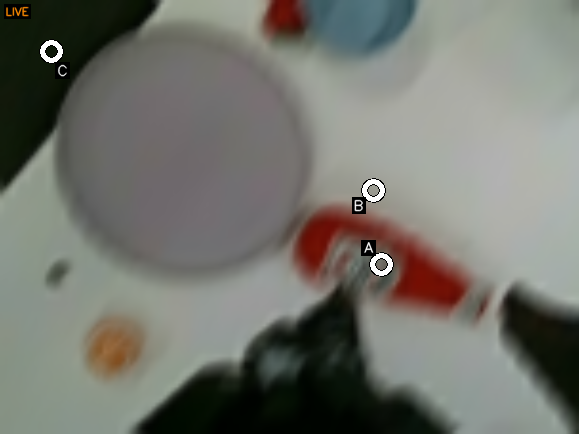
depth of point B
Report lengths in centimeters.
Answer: 57.2
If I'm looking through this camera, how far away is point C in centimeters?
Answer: 130.7
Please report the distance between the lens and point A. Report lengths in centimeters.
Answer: 52.7
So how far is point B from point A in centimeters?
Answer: 8.5
